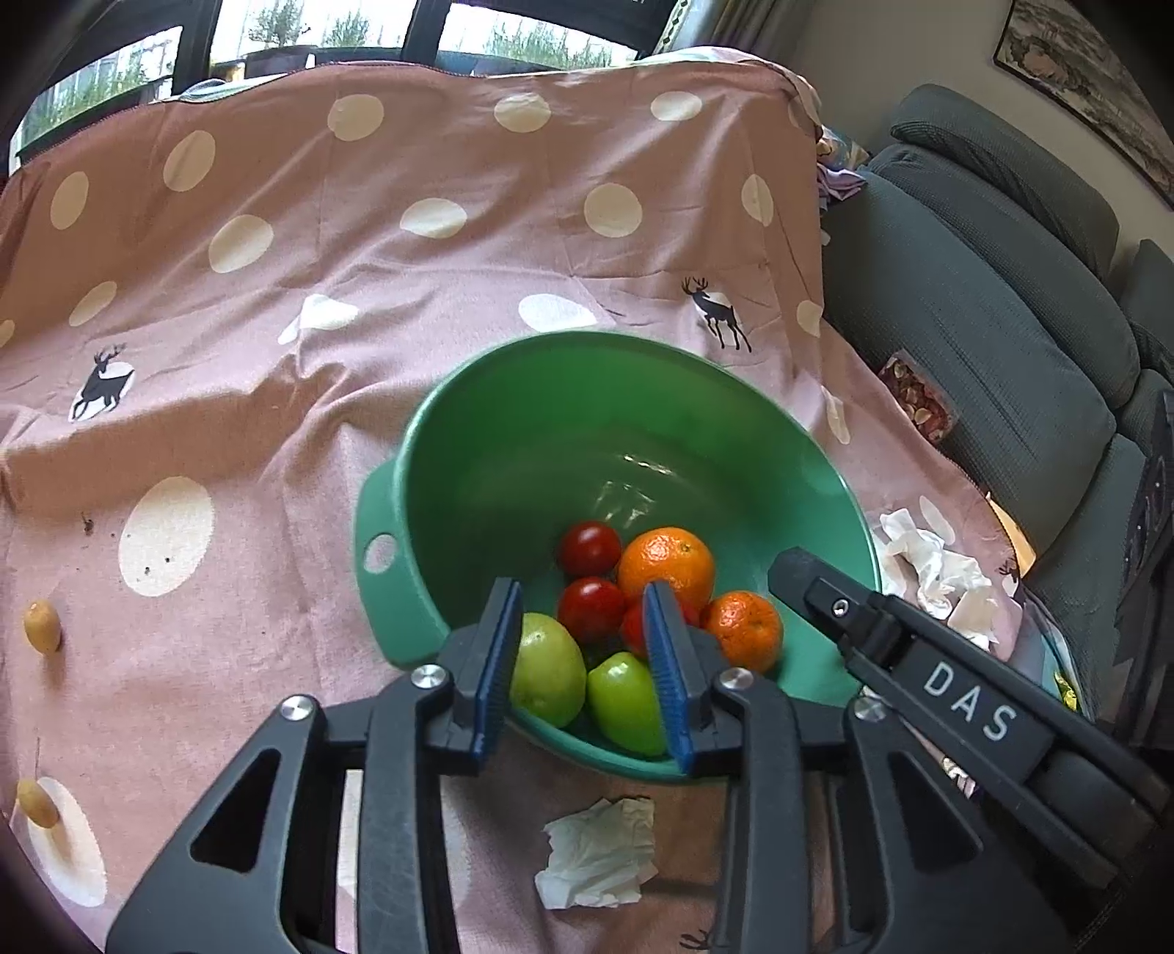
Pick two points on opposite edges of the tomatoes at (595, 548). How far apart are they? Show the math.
True span ≈ 3.1 cm
Edge pixels: (557, 552), (622, 546)
Apparent span = √((622 − 557)² + (552 − 546)²) = 65 px
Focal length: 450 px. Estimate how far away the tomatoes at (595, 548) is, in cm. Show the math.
Distance from the camera = focal length × true span ÷ apparent span = 450 × 3.1 ÷ 65 = 21.5 cm
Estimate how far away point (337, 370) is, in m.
0.216
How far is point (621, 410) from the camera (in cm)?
25.2
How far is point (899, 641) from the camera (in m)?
0.080
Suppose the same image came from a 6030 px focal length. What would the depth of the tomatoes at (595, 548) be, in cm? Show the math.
Distance from the camera = focal length × true span ÷ apparent span = 6030 × 3.1 ÷ 65 = 287.6 cm
